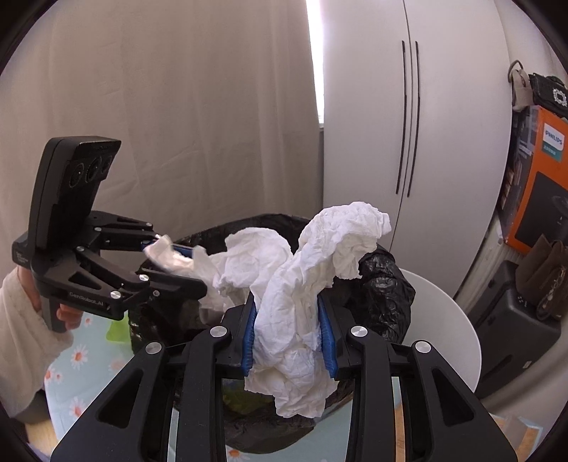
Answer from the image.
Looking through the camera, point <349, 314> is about 9.2 cm away.
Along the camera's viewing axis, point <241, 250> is 12.5 cm out.
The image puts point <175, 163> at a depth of 63.6 cm.
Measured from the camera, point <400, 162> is 91.1 cm away.
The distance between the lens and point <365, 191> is 113.3 cm.
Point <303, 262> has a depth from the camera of 10.0 cm.
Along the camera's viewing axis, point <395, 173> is 95.9 cm out.
